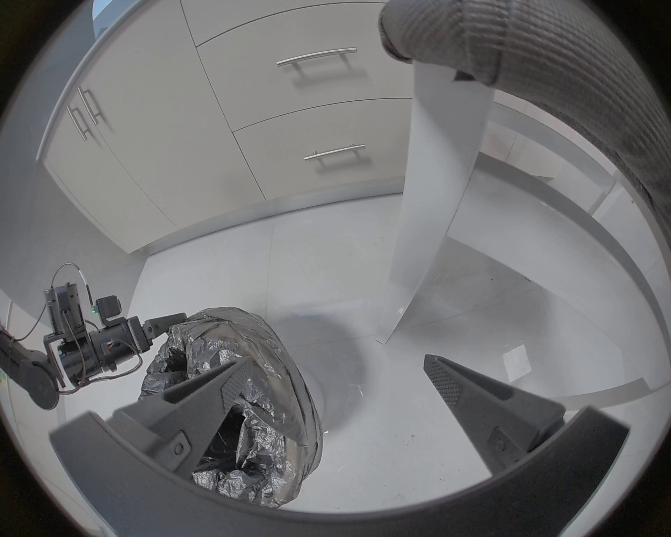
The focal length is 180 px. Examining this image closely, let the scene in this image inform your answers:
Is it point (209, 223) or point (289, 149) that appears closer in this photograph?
point (289, 149)

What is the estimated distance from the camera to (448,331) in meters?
0.36

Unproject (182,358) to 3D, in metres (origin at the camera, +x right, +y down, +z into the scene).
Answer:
(-0.209, 0.123, 0.187)

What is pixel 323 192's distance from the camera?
569 mm

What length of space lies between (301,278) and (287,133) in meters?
0.37

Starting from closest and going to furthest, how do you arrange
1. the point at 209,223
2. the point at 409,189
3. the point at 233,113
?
the point at 409,189 → the point at 233,113 → the point at 209,223

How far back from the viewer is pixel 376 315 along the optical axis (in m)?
0.41

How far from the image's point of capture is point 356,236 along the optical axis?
1.760 ft

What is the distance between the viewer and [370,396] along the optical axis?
32.1 cm

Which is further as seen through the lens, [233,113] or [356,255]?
[356,255]

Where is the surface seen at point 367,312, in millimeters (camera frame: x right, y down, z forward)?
(75, 102, 415)

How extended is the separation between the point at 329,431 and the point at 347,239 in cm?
48.7

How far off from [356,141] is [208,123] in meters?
0.36

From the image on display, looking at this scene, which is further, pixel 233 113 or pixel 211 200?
pixel 211 200

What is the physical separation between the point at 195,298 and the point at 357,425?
23.37 inches

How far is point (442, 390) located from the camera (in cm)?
7.3

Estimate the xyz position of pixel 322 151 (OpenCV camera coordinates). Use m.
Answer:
(-0.031, -0.300, 0.414)

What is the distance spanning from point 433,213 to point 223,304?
56.9 cm

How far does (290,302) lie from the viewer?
0.46 m

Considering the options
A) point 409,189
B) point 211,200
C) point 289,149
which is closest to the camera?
point 409,189

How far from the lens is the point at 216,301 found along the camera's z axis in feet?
1.61

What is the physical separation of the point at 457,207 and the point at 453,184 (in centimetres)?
1.1

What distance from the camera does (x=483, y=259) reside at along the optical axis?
0.43m
